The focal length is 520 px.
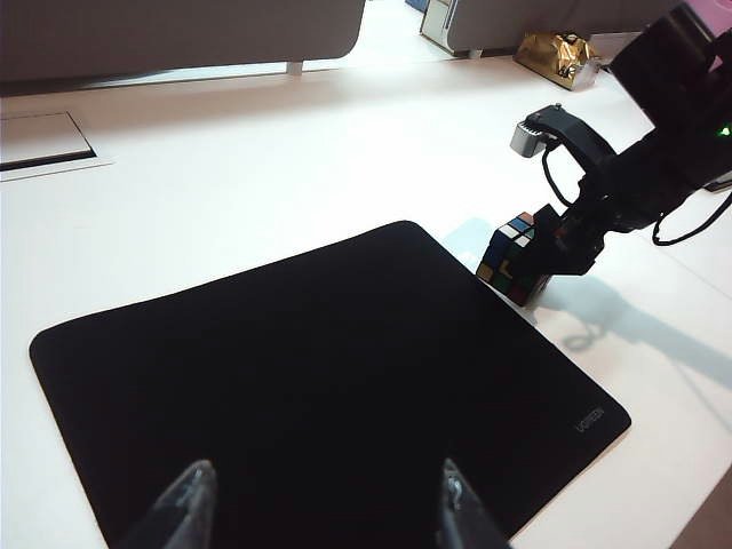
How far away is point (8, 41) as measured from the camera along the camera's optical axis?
0.520 m

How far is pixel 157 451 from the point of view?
1.063ft

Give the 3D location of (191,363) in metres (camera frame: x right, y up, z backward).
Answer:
(-0.132, -0.063, -0.374)

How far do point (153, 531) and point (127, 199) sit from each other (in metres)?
0.469

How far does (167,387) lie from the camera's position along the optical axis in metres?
0.356

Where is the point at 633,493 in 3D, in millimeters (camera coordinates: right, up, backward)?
(188, -159, -382)

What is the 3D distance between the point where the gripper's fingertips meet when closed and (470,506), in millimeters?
27

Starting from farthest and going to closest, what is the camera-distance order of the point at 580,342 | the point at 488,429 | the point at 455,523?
the point at 580,342
the point at 488,429
the point at 455,523

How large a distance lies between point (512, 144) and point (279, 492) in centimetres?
32.3

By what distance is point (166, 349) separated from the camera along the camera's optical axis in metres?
0.378

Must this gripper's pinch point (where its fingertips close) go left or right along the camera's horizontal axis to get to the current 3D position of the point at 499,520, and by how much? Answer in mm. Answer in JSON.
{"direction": "right", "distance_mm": 90}

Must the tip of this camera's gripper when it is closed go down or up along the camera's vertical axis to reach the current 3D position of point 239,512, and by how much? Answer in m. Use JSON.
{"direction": "down", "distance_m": 0.102}

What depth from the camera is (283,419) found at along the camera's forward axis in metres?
0.358

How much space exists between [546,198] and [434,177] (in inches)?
5.93

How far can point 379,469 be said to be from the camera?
0.347 meters

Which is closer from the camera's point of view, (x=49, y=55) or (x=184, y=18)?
(x=49, y=55)

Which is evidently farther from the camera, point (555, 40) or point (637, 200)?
point (555, 40)

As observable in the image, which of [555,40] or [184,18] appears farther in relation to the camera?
[555,40]

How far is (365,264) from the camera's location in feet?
1.619

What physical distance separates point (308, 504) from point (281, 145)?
0.427 meters

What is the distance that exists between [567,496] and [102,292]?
0.378 meters

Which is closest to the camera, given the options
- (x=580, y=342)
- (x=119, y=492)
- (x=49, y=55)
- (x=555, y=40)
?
(x=119, y=492)

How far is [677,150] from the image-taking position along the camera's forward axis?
379 mm

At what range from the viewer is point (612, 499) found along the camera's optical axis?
375 millimetres

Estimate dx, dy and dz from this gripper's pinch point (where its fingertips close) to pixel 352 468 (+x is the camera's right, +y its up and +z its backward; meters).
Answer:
(-0.006, -0.089, -0.249)

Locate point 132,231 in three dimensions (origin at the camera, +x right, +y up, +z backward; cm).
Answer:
(-21.5, 3.9, -46.1)

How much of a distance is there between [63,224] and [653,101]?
0.481m
